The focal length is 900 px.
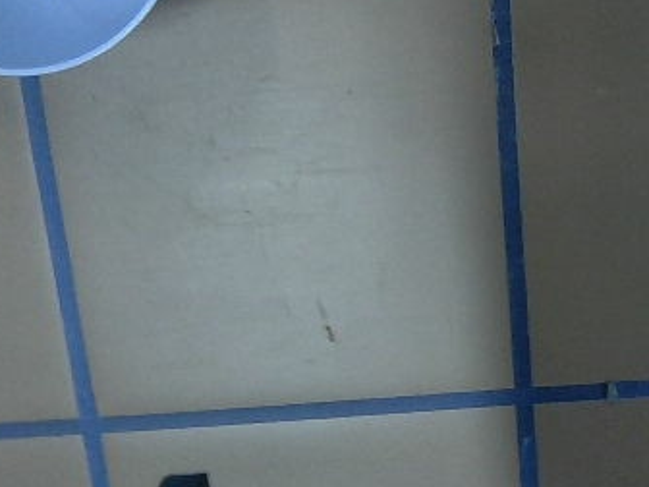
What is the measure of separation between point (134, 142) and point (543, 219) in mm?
215

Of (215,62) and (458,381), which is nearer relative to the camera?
(215,62)

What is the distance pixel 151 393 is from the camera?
1.670ft

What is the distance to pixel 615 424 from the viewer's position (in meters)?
0.489

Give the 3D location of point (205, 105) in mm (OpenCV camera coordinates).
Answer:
(-60, -70, 457)

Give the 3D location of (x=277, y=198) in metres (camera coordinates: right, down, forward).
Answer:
(-0.024, -0.024, 0.469)

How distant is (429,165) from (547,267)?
0.083 metres

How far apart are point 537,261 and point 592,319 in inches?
1.74

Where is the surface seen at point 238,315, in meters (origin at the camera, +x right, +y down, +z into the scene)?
(-0.045, 0.038, 0.491)

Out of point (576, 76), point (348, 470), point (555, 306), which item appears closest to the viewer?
point (576, 76)

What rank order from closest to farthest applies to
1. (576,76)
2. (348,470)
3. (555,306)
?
(576,76) → (555,306) → (348,470)

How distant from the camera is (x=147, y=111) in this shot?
46.1cm

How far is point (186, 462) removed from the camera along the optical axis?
0.520 meters

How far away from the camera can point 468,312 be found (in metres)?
0.478

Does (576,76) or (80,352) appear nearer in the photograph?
(576,76)

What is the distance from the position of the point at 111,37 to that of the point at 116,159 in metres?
0.103

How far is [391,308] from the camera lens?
48.1 centimetres

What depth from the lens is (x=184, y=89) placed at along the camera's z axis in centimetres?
45.6

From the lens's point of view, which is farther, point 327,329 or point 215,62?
point 327,329

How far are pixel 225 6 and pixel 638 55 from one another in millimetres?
207

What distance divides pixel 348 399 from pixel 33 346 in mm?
172

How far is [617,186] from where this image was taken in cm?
45.0

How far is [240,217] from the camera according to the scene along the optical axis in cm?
47.4
